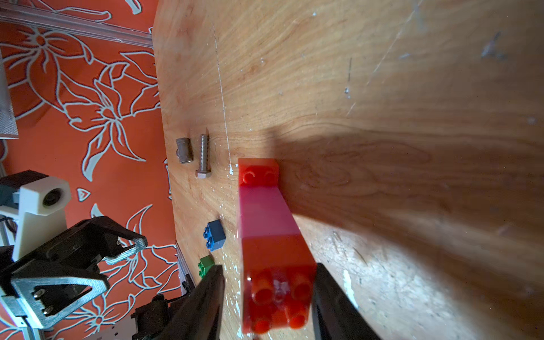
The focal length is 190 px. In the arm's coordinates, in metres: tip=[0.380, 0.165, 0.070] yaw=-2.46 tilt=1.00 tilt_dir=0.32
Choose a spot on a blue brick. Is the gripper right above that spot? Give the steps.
Blue brick: pixel (214, 234)
Going straight down, the gripper lands at: (335, 241)
Error right in the image ~ -0.197 m
Error up in the image ~ -0.077 m (measured parallel to the ground, though from here the point appears above the landing spot)
Image right, in the arm's axes = (cos(yaw), sin(yaw)) = (cos(-2.46), sin(-2.46)) = (-0.777, -0.630)
Image up, in the arm's axes = (-sin(yaw), cos(yaw)) = (0.630, -0.777)
Move = error right * image right + error up * image up = -0.197 * (-0.777, -0.630) + (-0.077) * (0.630, -0.777) = (0.105, 0.184) m
Goal = tip + move = (0.380, 0.165) + (0.105, 0.184) = (0.485, 0.349) m
Distance to move = sqrt(0.105**2 + 0.184**2) = 0.212 m
Lined up (within 0.02 m)? 0.212 >= 0.02, so no
